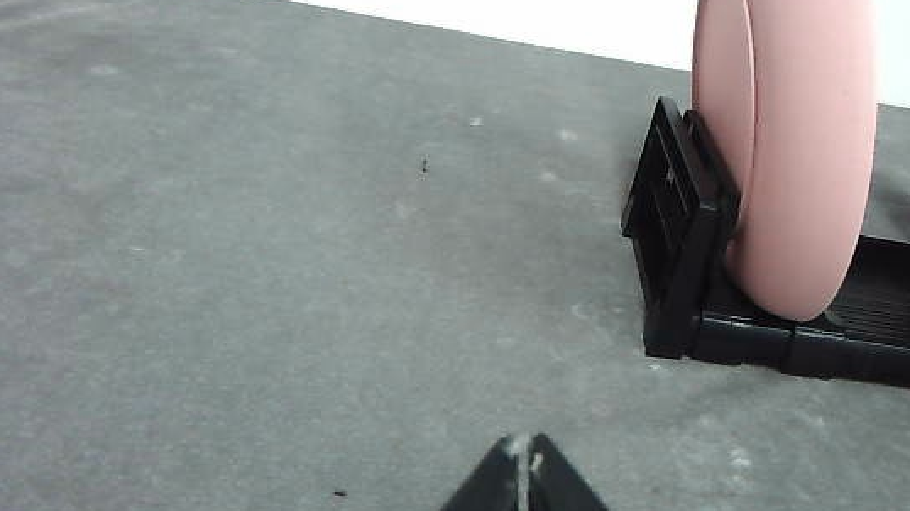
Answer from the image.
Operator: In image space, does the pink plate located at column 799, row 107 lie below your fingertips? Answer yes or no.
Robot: no
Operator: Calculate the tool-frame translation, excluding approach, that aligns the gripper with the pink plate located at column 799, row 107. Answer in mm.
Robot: 93 millimeters to the right, 33 millimeters up
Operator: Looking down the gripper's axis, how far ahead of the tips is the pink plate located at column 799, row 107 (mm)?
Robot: 161 millimeters
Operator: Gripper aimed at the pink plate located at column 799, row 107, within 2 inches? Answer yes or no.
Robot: no
